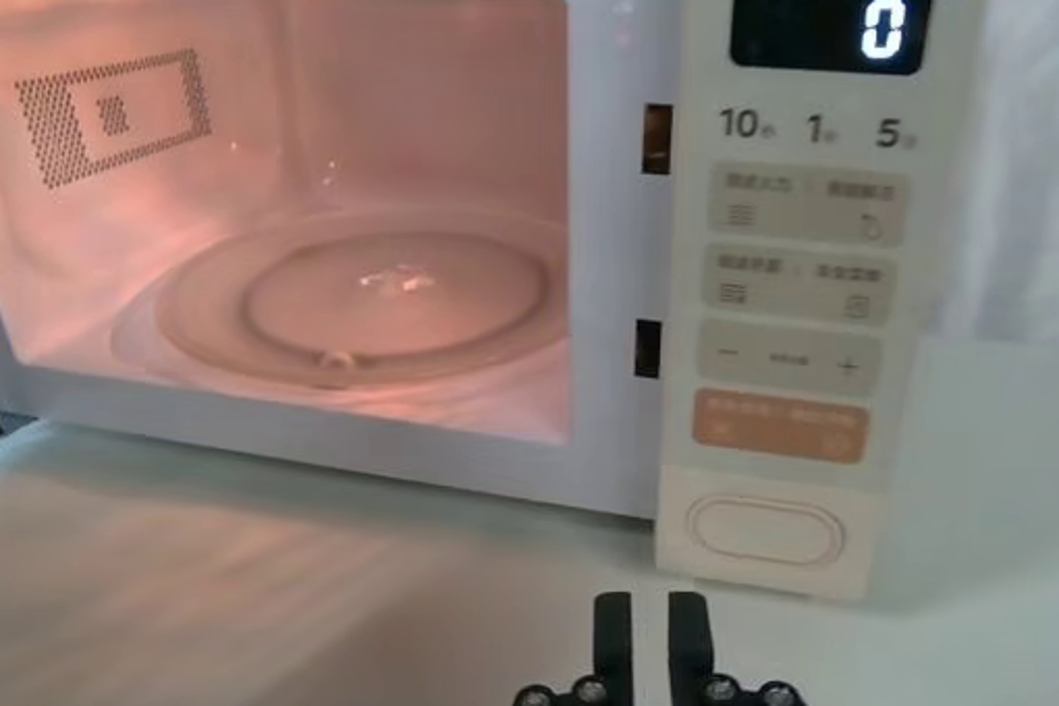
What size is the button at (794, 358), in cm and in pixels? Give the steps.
Real size ≈ 5.8 cm
Edge pixels: (698, 348), (877, 368)
Size in pixels = √((877 − 698)² + (368 − 348)²) = 180 px
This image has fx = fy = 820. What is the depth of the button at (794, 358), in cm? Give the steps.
Distance = focal length × real size ÷ size in pixels = 820 × 5.8 ÷ 180 = 26.4 cm
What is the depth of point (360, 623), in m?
0.312
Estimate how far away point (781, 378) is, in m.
0.271
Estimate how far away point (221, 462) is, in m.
0.397
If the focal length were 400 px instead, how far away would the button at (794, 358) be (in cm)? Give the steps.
Distance = focal length × real size ÷ size in pixels = 400 × 5.8 ÷ 180 = 12.9 cm
